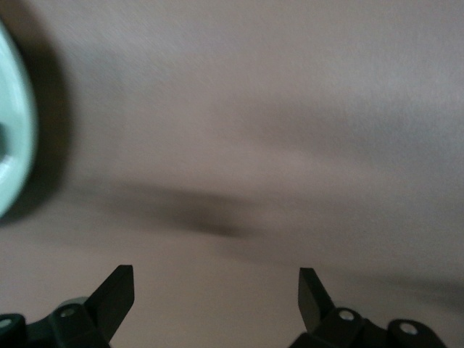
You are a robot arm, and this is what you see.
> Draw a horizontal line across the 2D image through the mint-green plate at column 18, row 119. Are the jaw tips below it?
yes
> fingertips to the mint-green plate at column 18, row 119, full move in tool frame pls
125 mm left, 97 mm up and 19 mm forward
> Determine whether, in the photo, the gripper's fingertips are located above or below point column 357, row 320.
above
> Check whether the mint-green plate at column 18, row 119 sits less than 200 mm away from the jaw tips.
yes
